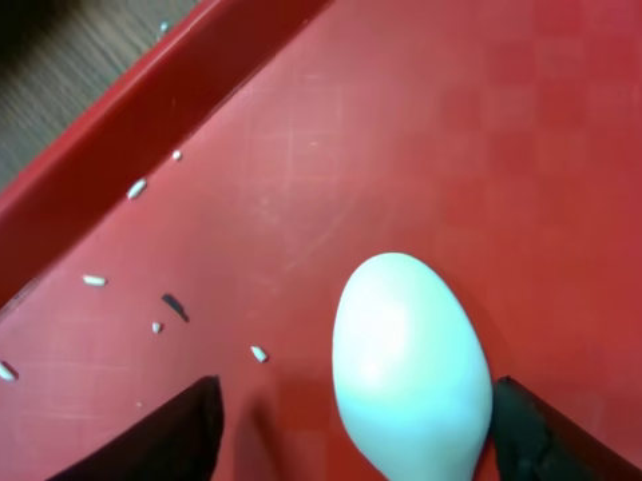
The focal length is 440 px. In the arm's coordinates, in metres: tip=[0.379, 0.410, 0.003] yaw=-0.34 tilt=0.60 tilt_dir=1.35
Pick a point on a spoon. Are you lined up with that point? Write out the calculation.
Spoon: pixel (412, 361)
Where the gripper would land if lowered vertically: (356, 398)
Offset right in the image ≈ 0.012 m
Offset up in the image ≈ 0.007 m
Image right, in the arm's axes = (cos(yaw), sin(yaw)) = (cos(-0.34), sin(-0.34)) = (0.943, -0.333)
Image up, in the arm's axes = (-sin(yaw), cos(yaw)) = (0.333, 0.943)
Move = offset right × image right + offset up × image up = 0.012 × (0.943, -0.333) + 0.007 × (0.333, 0.943) = (0.014, 0.003) m
Target = tip + move = (0.379, 0.410) + (0.014, 0.003) = (0.393, 0.413) m
Distance to move = √(0.014² + 0.003²) = 0.014 m
Lined up (within 0.02 m)? 0.014 < 0.02, so yes
